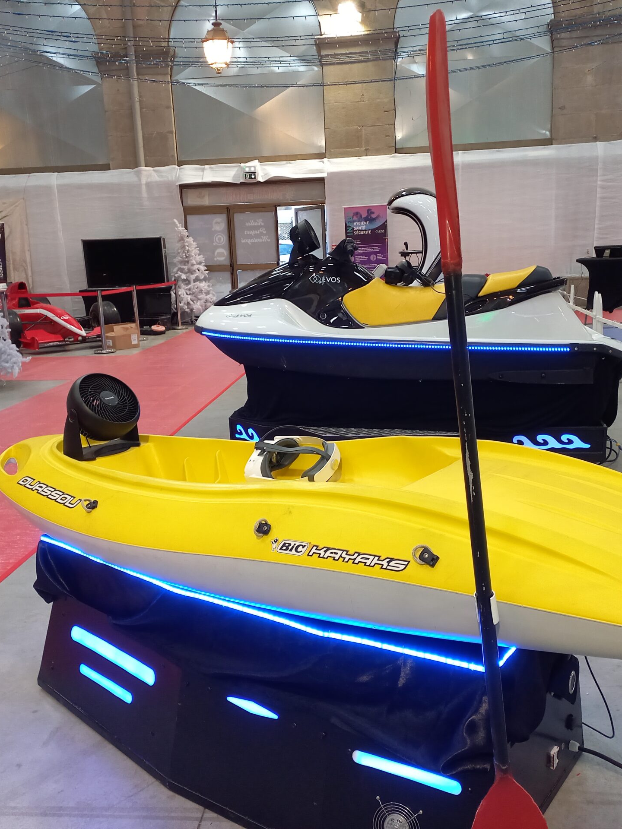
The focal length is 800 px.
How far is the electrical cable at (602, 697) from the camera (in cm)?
230.0
